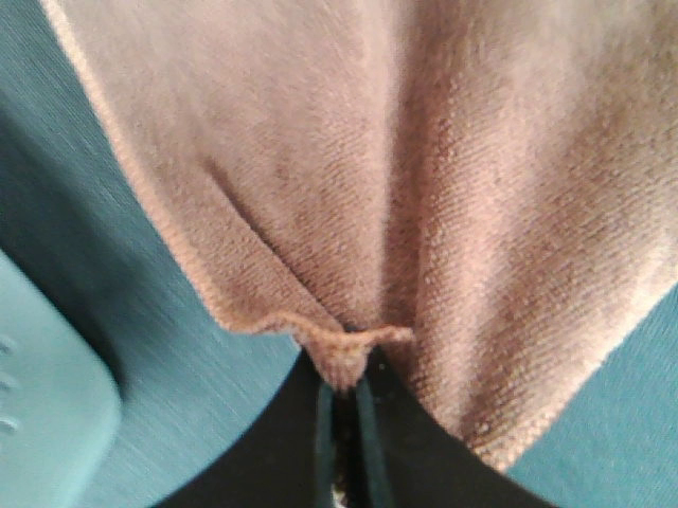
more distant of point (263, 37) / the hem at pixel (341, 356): point (263, 37)
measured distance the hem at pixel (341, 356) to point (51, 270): 6.5 in
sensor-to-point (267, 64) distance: 6.9 in
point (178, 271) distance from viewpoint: 8.3 in
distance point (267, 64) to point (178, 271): 3.5 in
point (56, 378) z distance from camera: 8.0 in
